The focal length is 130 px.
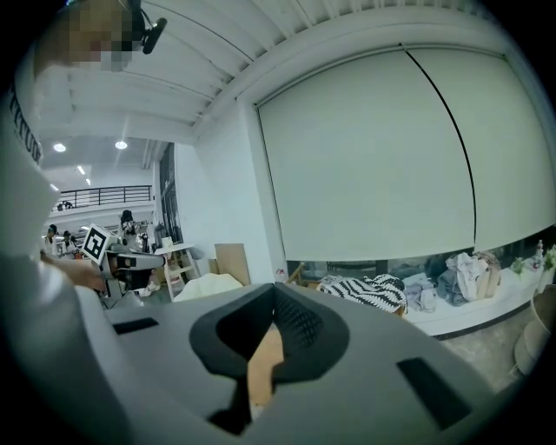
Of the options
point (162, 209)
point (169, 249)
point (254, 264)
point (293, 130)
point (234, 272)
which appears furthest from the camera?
point (162, 209)

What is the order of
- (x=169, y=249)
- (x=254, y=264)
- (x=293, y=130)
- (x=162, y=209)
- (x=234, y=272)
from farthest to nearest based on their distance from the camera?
(x=162, y=209) > (x=169, y=249) > (x=234, y=272) > (x=254, y=264) > (x=293, y=130)

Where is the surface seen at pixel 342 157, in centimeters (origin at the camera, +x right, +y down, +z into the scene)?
(54.7, -50.0, 93.3)

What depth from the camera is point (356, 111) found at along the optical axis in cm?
78.7

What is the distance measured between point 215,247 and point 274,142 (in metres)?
1.572

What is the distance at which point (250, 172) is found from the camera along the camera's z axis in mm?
1222

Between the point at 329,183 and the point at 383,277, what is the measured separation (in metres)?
0.793

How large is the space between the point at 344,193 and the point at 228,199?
1.222 m

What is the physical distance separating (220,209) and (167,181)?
4115mm

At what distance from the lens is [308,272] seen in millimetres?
1679

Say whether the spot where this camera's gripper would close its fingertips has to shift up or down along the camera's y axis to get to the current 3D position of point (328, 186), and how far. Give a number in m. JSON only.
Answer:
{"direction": "up", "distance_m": 0.331}

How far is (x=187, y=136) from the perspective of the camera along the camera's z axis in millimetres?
1667

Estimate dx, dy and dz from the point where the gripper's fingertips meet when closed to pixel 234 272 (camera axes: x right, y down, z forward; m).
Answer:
(-0.497, 0.614, 1.444)

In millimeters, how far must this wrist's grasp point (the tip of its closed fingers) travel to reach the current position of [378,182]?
1102

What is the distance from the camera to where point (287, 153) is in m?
1.205

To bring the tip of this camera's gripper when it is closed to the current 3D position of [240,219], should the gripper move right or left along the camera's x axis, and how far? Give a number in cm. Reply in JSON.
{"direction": "left", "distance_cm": 37.0}

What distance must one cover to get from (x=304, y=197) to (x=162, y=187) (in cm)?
646.4

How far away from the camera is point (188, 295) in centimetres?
126.9

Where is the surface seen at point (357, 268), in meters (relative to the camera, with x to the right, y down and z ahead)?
(1.052, 0.619, 1.458)

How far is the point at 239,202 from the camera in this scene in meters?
1.372

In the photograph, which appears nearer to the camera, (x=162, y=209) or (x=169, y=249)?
(x=169, y=249)

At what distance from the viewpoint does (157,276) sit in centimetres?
218.1

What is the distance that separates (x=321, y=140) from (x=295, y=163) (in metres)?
0.315

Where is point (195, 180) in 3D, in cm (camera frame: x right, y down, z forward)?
(-131.1, -65.2, 194.0)

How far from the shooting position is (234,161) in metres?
1.351

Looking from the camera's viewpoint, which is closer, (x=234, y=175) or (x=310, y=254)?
(x=310, y=254)
